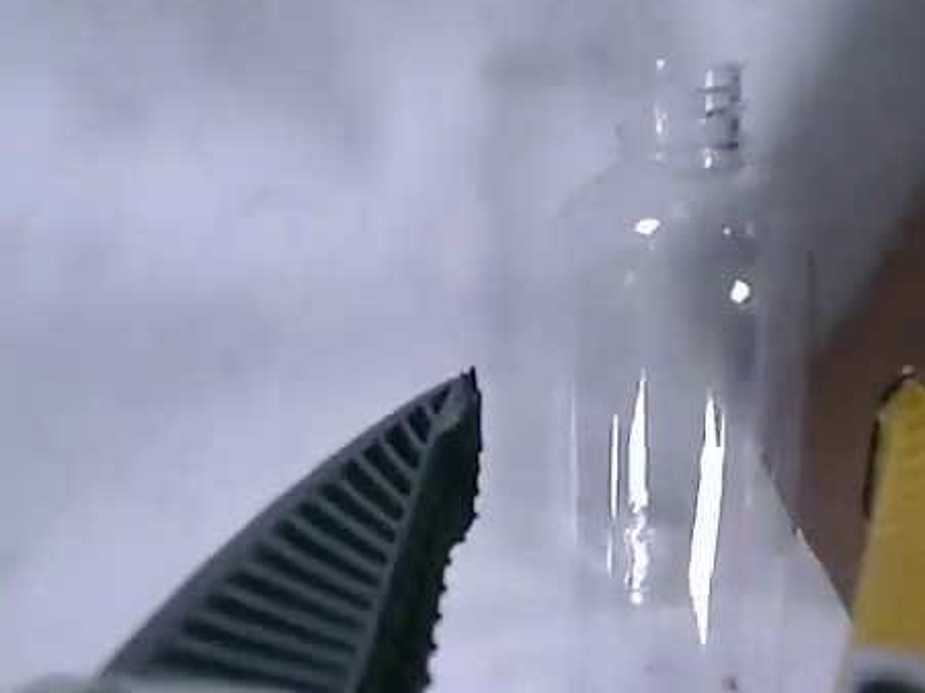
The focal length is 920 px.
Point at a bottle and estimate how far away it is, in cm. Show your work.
Pixel: (679, 300)
Edge pixels: (562, 384), (802, 384)
Span in the image = 802 - 562 = 240 px
Actual span ~ 4.8 cm
Distance = focal length * actual span / span in the image = 920 * 4.8 / 240 = 18.4 cm
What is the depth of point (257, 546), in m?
0.091
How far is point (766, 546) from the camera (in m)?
0.193
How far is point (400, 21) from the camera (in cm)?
15.8
